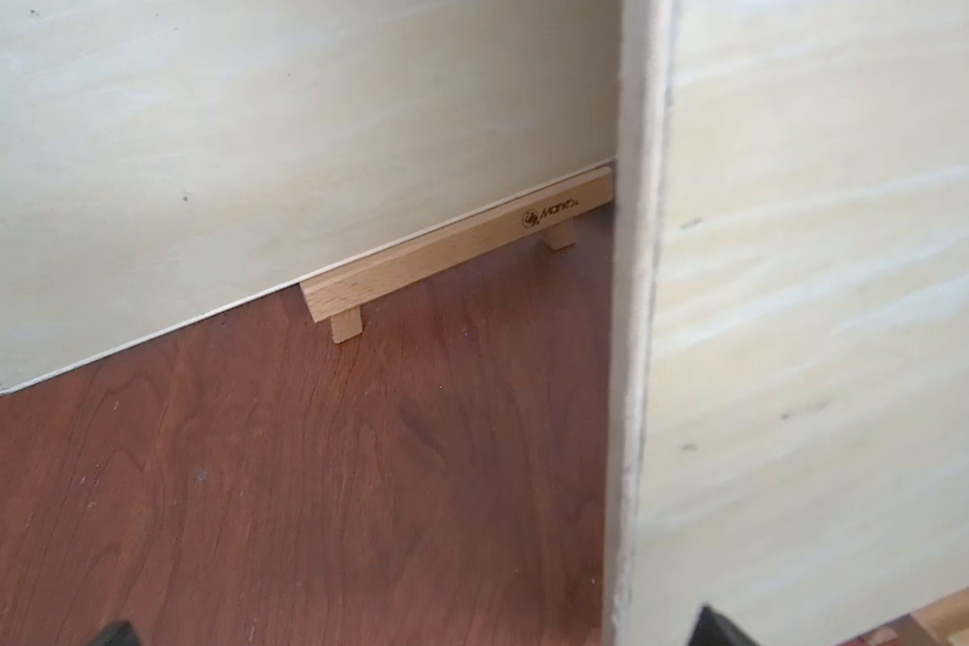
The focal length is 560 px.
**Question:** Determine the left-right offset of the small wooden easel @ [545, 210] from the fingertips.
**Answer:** Close to 7.4 centimetres to the right.

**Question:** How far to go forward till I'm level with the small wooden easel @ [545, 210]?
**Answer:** Roughly 25.7 centimetres.

